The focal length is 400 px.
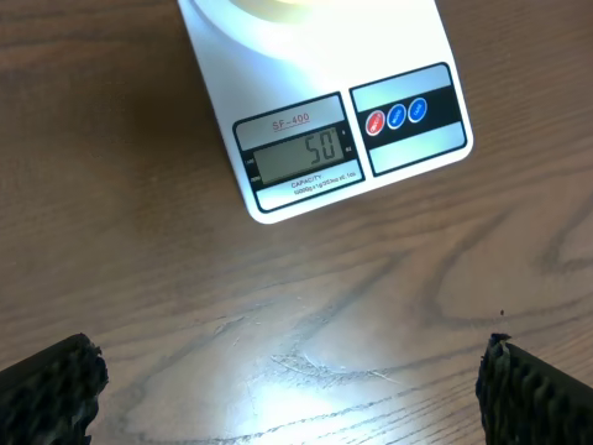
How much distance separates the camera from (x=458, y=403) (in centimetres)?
26.7

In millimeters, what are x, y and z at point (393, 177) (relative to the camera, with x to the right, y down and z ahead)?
(60, -28, 249)

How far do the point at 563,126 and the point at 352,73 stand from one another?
16.6 cm

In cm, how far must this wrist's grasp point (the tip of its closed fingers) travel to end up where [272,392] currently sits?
17.0

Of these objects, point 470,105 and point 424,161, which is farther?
point 470,105

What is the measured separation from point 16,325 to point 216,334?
4.48 inches

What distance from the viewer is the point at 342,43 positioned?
0.237 metres

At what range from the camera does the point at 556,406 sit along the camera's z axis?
0.072m

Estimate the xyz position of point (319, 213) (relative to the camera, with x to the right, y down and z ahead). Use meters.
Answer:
(0.015, -0.006, 0.257)

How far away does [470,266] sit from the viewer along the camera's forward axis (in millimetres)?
271

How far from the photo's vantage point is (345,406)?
0.255 metres

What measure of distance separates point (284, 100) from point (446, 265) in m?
0.151

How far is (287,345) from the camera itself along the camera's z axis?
25.1 cm

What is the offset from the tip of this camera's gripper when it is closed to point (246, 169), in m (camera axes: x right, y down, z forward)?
(-0.028, -0.064, 0.137)

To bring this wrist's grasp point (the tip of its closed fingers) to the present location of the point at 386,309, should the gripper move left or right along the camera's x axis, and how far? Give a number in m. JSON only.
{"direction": "right", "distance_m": 0.060}

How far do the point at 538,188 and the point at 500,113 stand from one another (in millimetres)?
59

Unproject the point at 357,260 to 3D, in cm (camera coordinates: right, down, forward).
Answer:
(3.9, 2.4, 26.0)

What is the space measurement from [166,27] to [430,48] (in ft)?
0.539

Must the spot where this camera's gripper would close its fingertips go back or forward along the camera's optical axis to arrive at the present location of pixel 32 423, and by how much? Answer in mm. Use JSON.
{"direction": "back", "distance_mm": 20}

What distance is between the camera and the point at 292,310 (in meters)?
0.252

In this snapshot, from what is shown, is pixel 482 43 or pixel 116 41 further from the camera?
pixel 482 43

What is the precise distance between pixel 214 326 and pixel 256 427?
0.068m

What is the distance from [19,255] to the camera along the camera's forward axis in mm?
229

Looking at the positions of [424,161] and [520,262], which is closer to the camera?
[424,161]

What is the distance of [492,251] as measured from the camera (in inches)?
10.80
